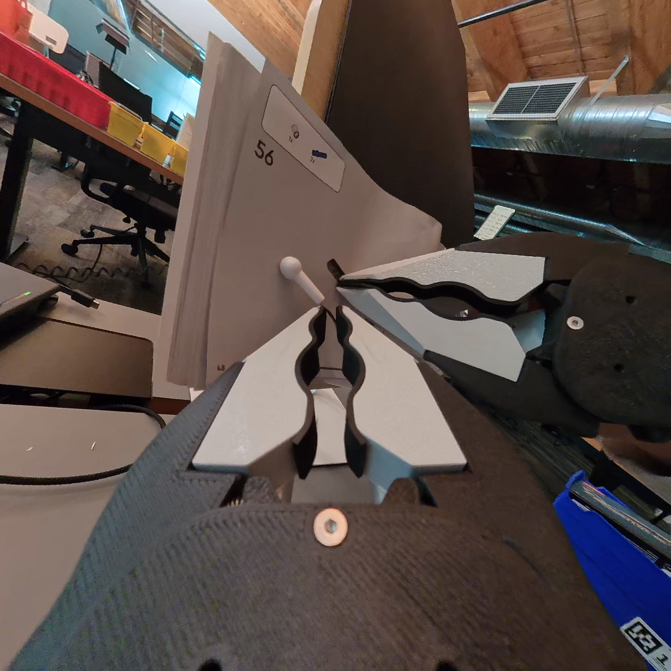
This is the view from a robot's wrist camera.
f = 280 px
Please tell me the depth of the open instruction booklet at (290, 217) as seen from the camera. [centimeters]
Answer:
13.5 cm
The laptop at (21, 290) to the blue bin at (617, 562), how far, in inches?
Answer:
27.5 in
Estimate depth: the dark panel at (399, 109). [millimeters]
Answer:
203 mm
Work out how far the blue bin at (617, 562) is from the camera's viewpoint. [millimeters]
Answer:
336 mm
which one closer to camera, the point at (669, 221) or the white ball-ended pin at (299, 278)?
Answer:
The white ball-ended pin at (299, 278)
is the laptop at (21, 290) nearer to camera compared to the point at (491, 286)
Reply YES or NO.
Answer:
NO
